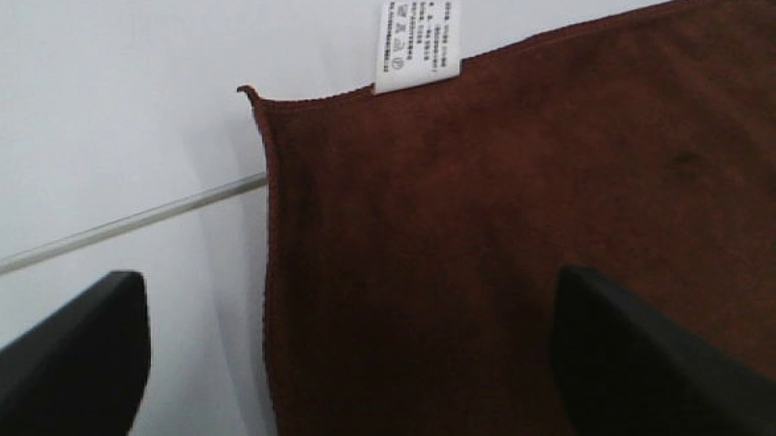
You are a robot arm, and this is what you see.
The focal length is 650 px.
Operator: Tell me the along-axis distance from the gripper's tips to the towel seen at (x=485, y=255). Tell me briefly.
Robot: About 6.3 centimetres, forward only.
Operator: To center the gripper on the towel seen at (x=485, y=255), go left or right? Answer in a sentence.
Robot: It's right for the towel seen at (x=485, y=255).
